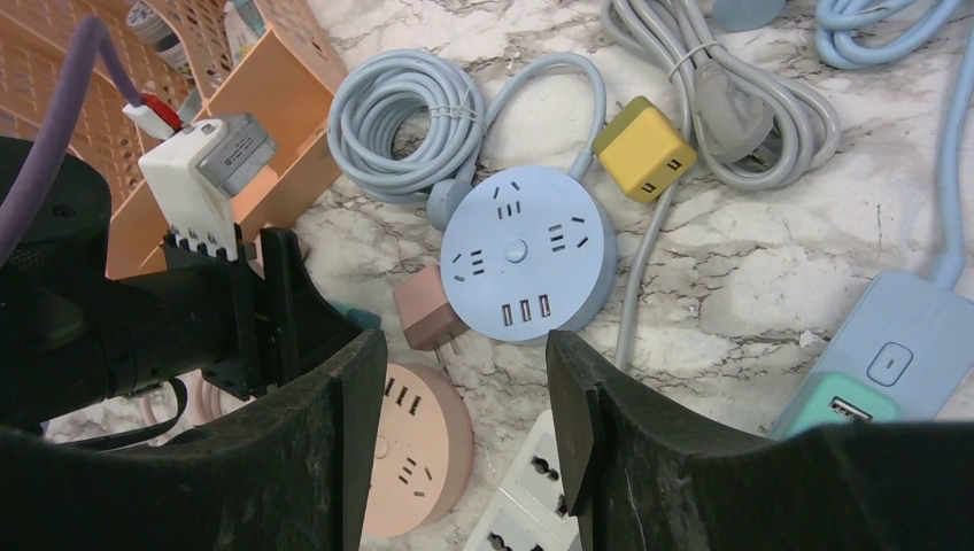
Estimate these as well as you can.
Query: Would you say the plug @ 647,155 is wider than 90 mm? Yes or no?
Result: no
